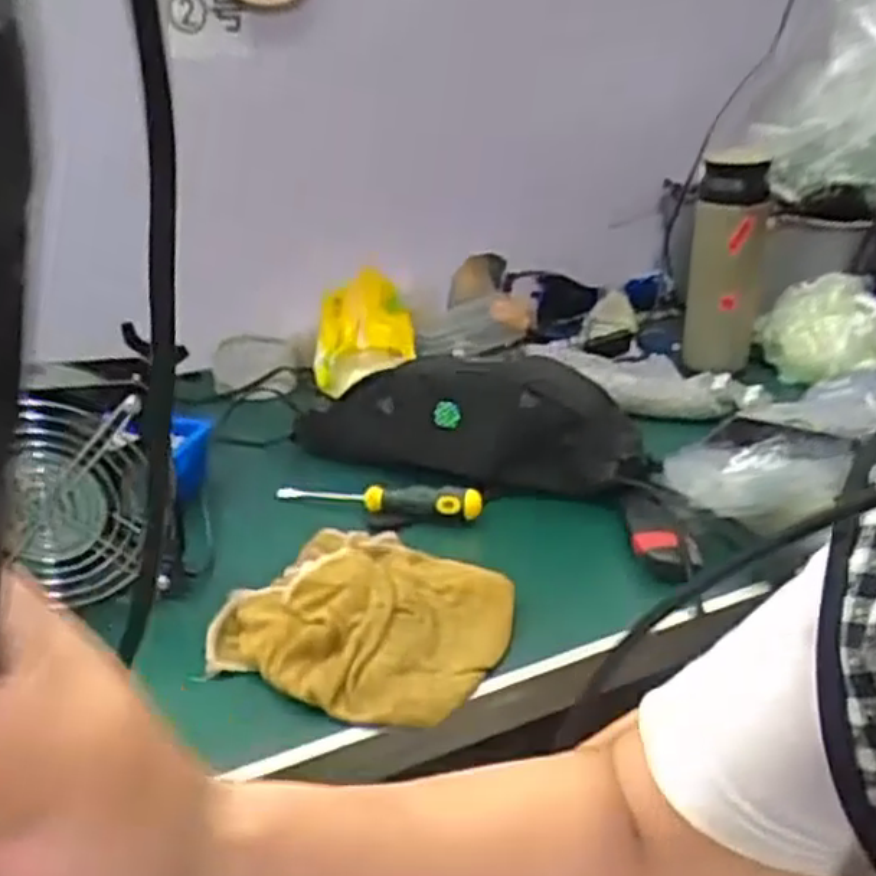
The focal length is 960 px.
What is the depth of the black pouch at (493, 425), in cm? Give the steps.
Edges: (294, 422), (643, 444)
True size: about 27.9 cm
Size in pixels = sqrt((643 - 294)^2 + (444 - 422)^2) = 350 px
Distance = focal length * true size / size in pixels = 960 * 27.9 / 350 = 76.5 cm
